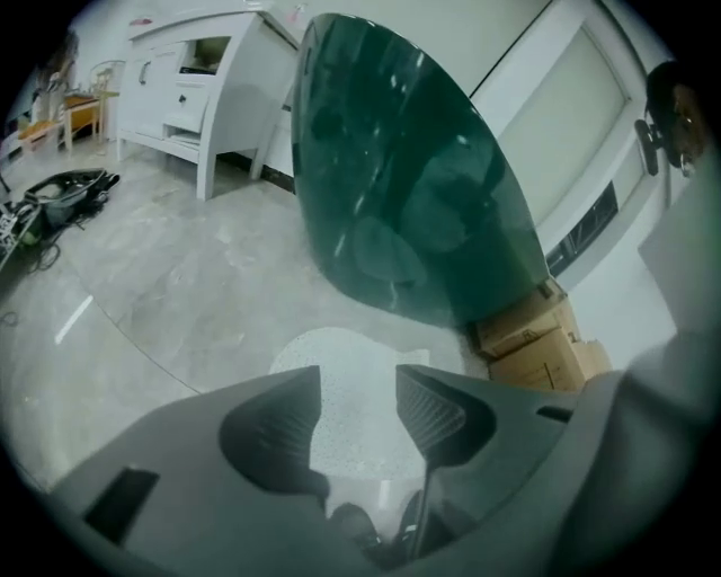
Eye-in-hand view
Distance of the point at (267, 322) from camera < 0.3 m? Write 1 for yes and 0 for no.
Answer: 0
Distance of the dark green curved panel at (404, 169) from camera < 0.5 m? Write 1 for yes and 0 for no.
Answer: 1
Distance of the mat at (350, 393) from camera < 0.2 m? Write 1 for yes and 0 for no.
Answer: 0
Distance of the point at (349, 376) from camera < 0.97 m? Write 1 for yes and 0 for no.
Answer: 1
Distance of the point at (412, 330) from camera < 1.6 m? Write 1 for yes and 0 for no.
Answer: 1
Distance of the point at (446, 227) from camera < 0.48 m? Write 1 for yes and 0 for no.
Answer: 1
